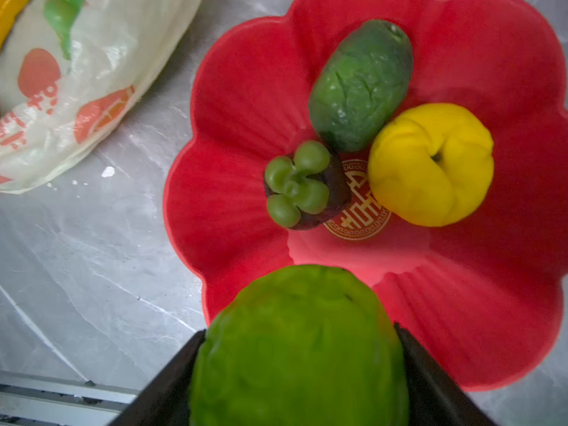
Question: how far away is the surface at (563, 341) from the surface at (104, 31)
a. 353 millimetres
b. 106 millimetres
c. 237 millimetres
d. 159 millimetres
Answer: a

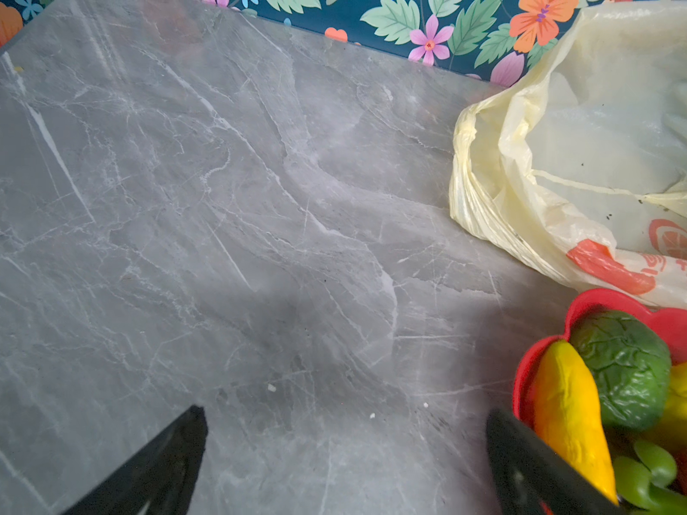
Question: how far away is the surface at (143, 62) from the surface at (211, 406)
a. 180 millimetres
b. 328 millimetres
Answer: b

